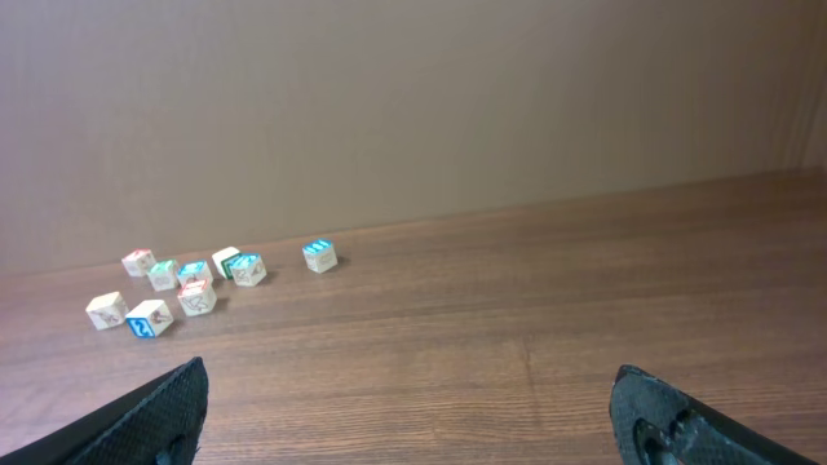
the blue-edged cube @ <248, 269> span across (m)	0.042
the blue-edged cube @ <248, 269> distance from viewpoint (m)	0.527
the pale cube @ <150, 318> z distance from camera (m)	0.459
